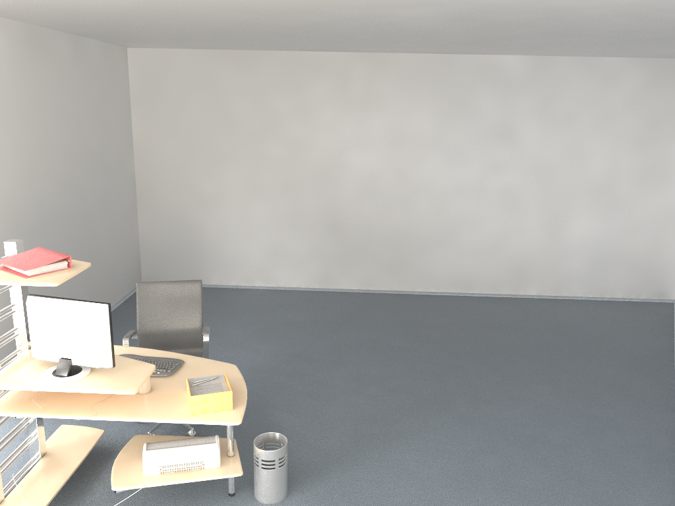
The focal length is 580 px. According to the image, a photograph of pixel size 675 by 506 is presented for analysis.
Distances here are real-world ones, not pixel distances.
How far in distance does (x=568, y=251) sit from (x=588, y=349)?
5.95 ft

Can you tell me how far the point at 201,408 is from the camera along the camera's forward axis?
3.17m

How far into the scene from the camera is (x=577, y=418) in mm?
4651

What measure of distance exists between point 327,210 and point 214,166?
1524 millimetres

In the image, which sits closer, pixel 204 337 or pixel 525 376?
pixel 204 337

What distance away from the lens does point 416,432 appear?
4.40m

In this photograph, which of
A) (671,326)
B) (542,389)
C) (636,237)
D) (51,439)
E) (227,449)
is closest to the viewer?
(227,449)

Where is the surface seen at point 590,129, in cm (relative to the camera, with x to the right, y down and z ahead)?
(306, -150, 707)

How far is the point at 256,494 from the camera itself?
3.61 meters

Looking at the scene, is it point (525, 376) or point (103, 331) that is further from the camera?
point (525, 376)

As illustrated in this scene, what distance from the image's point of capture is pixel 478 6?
362 cm

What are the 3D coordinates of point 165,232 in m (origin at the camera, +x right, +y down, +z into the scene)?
(-2.24, -0.26, 7.60)

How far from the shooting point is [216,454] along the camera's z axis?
11.2ft

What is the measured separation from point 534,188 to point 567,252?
3.10ft

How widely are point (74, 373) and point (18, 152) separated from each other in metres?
2.52

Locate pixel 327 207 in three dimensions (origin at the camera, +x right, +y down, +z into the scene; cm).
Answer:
(-12, -58, 744)

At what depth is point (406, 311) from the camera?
22.9 feet

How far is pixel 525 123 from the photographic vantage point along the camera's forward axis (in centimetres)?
709

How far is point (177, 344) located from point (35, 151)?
2.24 metres

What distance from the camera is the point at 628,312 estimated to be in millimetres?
7125

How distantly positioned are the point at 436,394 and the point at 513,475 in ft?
3.83

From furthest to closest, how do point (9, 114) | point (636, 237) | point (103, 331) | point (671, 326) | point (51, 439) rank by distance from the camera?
point (636, 237) → point (671, 326) → point (9, 114) → point (51, 439) → point (103, 331)
